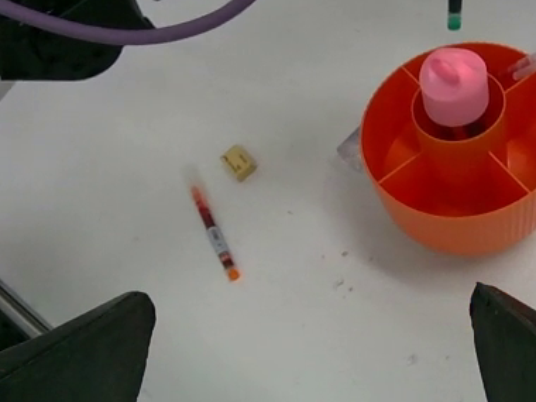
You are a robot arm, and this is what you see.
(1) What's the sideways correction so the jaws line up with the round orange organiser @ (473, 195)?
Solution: right 114 mm
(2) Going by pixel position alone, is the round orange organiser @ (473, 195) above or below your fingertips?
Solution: above
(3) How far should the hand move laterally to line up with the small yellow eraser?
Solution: left 83 mm
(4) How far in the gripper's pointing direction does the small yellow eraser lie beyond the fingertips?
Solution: 321 mm
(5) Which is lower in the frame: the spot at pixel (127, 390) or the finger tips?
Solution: the spot at pixel (127, 390)
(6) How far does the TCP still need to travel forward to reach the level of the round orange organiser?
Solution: 206 mm
